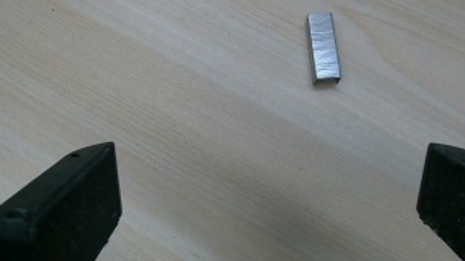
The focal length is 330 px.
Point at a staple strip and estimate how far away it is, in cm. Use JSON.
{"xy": [323, 48], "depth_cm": 16.3}
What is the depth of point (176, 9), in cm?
18.0
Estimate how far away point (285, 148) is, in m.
0.16
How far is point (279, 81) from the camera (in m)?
0.17
